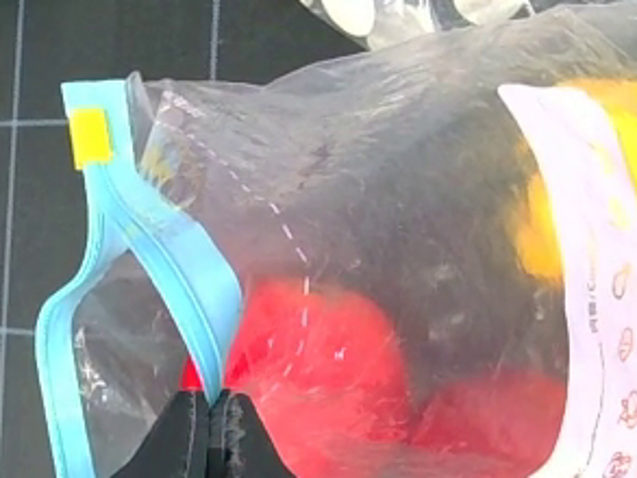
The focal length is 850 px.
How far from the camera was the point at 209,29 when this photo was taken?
1.359 feet

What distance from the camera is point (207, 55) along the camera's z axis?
41.4 centimetres

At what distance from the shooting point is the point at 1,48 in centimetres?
44.0

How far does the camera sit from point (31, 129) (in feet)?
1.415

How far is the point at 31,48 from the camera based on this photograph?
17.14 inches

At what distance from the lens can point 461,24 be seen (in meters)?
0.373

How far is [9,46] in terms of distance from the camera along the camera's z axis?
43.8 cm
